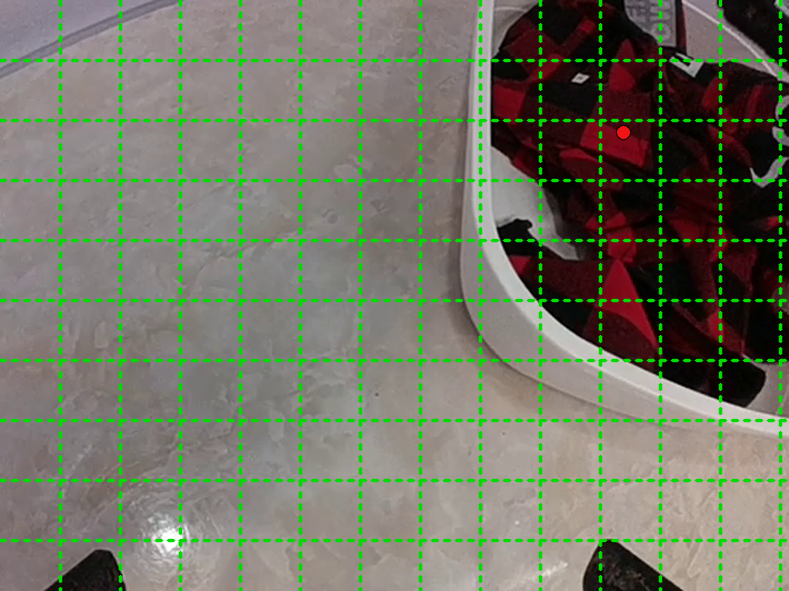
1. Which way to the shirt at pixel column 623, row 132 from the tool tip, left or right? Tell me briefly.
Confirmed: right.
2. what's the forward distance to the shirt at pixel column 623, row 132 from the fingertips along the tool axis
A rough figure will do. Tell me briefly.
Roughly 22 centimeters.
